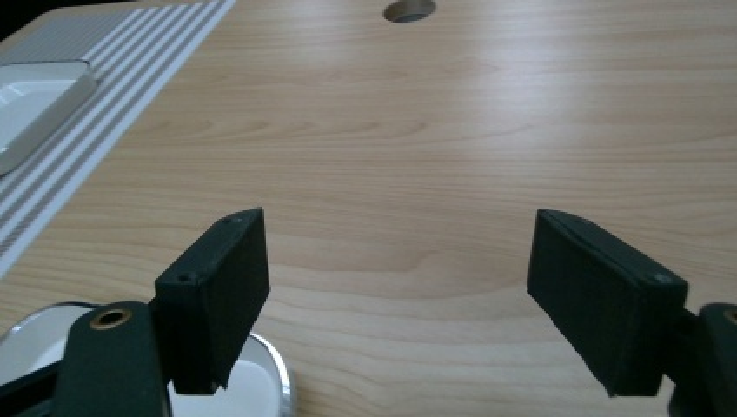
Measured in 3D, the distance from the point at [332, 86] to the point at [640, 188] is 21.4 centimeters.
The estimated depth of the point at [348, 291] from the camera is 18.6 centimeters.
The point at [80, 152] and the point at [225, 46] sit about 16.2 centimeters from each other.
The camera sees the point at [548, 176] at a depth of 20.6 centimeters.
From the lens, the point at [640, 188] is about 19.2 centimeters away.
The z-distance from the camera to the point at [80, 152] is 30.5 centimeters.
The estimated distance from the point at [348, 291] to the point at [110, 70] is 37.4 centimeters.
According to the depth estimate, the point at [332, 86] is 29.4 centimeters from the camera.
